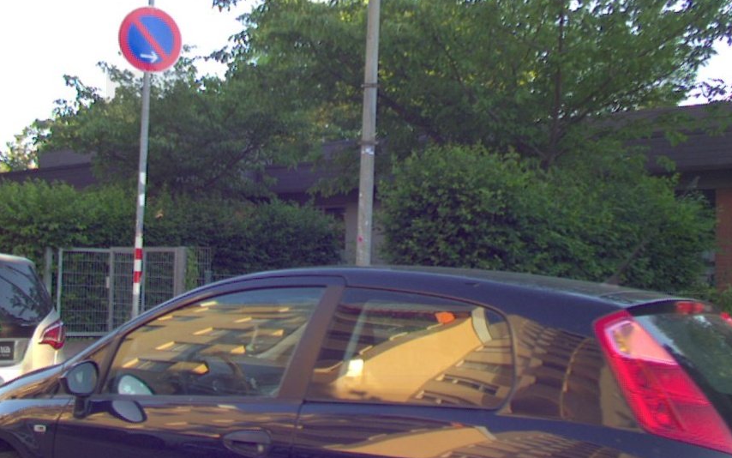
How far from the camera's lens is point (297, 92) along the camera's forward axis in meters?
12.8

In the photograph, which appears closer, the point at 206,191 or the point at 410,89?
the point at 410,89

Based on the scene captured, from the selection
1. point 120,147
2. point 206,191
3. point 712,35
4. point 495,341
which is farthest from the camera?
point 206,191

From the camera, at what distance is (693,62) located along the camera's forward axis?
10979 mm

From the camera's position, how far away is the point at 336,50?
447 inches

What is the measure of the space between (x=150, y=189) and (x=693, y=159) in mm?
9955

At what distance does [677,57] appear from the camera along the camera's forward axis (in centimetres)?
1086

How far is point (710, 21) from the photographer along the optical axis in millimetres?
10585

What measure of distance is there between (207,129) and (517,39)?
6.80 meters

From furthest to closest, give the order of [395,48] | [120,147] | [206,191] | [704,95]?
[206,191] → [120,147] → [704,95] → [395,48]

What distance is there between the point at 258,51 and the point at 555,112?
463cm

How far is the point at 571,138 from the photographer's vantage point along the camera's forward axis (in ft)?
38.8

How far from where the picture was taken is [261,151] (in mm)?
17227

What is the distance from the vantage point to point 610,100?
11.3m

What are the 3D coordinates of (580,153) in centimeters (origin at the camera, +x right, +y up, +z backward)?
(291, 102, -1226)

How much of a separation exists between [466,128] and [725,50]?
314 centimetres

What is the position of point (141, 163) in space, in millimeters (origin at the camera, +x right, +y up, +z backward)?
(-4953, 1414, -18374)

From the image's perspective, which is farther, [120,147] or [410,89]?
[120,147]

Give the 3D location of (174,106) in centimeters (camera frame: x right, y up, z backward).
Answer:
(-170, 106, -743)

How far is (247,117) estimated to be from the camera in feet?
51.9

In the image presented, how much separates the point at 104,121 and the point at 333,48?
18.6 feet

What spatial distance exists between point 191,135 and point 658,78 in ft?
30.9

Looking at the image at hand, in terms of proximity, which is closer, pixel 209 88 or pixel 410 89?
pixel 410 89
